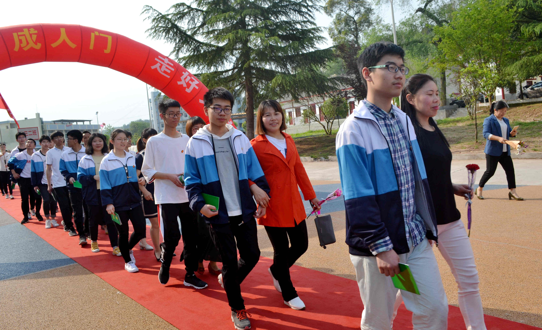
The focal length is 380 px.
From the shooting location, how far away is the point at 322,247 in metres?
5.17

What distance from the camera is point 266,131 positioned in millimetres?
3625

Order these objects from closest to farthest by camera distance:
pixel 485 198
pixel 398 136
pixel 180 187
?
pixel 398 136, pixel 180 187, pixel 485 198

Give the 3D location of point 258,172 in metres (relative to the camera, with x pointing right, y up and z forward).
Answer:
(-0.11, -0.06, 3.25)

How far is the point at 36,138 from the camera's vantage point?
37156 mm

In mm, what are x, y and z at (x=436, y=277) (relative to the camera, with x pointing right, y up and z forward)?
(849, -579, 1947)

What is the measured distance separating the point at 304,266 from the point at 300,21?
69.1ft

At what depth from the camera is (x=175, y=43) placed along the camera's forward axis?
2166 centimetres

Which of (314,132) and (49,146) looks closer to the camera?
(49,146)

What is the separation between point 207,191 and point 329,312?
147cm

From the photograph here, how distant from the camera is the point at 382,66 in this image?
2.03 meters

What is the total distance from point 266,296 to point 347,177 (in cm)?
230

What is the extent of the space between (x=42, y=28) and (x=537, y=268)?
8517 millimetres

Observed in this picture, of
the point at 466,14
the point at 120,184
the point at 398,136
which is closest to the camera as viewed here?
the point at 398,136

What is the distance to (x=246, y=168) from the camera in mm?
3219

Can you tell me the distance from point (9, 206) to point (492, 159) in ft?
46.2

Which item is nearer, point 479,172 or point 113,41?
point 113,41

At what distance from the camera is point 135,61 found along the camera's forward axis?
26.2 feet

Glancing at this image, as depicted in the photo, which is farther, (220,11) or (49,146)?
(220,11)

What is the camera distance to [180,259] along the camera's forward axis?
4402 mm

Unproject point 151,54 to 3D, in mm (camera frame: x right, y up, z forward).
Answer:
(-2553, 2359, 8094)

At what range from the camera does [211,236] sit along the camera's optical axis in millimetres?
3162

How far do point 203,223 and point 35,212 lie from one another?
24.7ft
